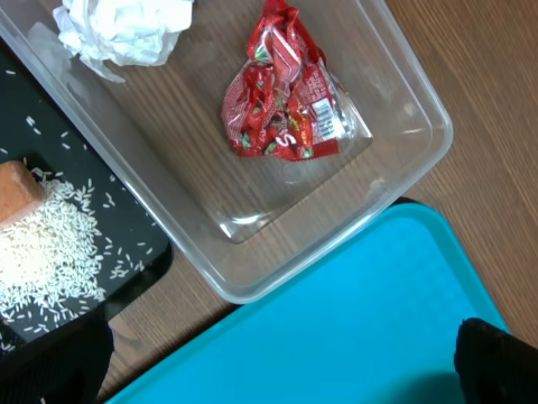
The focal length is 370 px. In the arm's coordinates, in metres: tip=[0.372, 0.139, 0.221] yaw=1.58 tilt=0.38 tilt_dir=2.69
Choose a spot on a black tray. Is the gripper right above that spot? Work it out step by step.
Black tray: pixel (138, 242)
Going straight down, the gripper lands at: (237, 212)
Gap right in the picture ≈ -0.083 m
Gap up in the picture ≈ -0.024 m
Picture right, in the arm's axes = (cos(yaw), sin(yaw)) = (cos(1.58), sin(1.58)) = (-0.009, 1.000)
Picture up, in the arm's axes = (-sin(yaw), cos(yaw)) = (-1.000, -0.009)
Move = gap right × picture right + gap up × picture up = -0.083 × (-0.009, 1.000) + (-0.024) × (-1.000, -0.009) = (0.025, -0.083) m
Goal = tip + move = (0.372, 0.139) + (0.025, -0.083) = (0.397, 0.056) m
Distance to move = √(0.025² + (-0.083)²) = 0.087 m
Lined up (within 0.02 m)? 0.087 ≥ 0.02, so no
